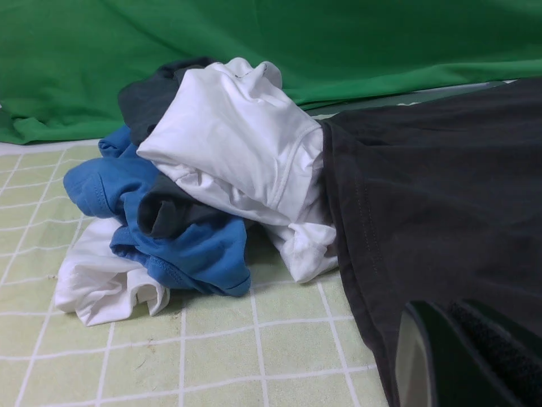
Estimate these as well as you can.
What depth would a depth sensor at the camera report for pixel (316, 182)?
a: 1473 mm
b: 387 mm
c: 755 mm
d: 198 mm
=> b
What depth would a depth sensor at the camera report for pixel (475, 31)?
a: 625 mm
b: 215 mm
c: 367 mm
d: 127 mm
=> a
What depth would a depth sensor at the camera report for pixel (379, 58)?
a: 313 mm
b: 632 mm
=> b
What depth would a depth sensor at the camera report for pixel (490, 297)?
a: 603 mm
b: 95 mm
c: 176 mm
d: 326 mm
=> d
